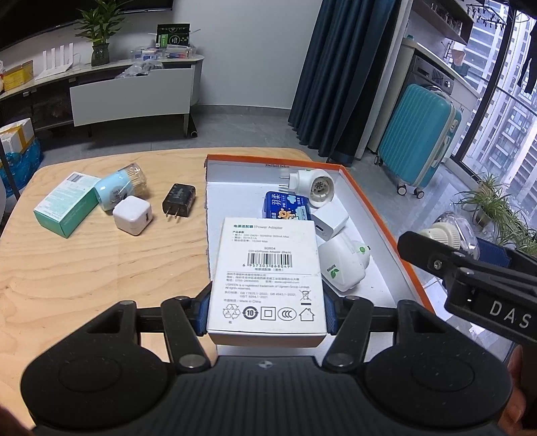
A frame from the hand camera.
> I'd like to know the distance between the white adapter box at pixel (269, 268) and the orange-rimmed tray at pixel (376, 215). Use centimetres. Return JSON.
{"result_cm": 26}
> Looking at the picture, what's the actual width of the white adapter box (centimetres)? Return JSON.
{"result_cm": 6}
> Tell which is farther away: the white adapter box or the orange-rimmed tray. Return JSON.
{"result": "orange-rimmed tray"}
